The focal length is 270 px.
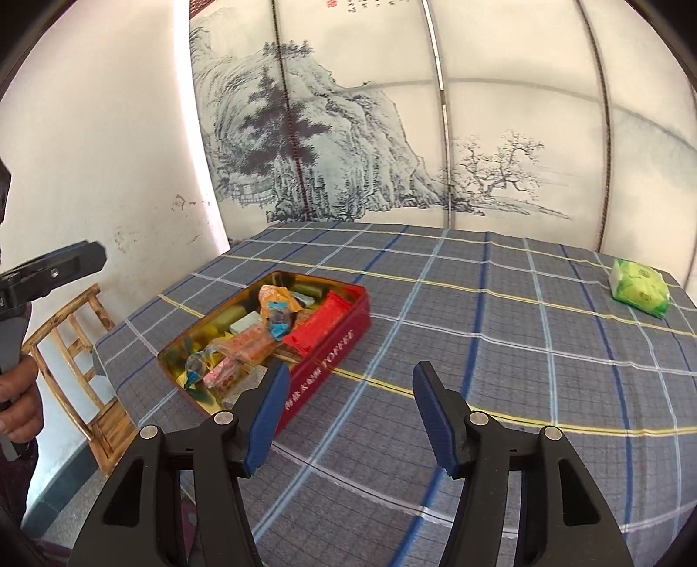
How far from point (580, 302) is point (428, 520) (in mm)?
396

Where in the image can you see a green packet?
(639, 293)

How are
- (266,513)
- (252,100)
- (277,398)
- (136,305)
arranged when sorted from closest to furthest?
(277,398) → (266,513) → (252,100) → (136,305)

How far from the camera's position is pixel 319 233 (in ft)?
2.36

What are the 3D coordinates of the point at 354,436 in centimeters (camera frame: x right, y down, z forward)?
(0.4, 12.8, 21.9)

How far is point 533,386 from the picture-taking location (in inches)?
8.83

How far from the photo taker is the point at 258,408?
7.7cm

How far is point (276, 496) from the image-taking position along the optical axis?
0.17 m

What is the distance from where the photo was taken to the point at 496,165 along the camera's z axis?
0.60 metres

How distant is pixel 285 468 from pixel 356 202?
2.636ft

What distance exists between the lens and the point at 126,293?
83.2 cm

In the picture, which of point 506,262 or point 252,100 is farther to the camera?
point 252,100

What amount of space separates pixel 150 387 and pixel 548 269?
0.70 metres

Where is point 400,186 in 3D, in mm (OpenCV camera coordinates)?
(154, -335, 763)

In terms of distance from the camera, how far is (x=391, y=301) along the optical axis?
15.61 inches

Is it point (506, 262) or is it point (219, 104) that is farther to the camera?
point (219, 104)

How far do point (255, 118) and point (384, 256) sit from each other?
2.458 ft

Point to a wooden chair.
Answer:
(73,349)

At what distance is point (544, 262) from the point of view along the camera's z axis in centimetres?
44.5
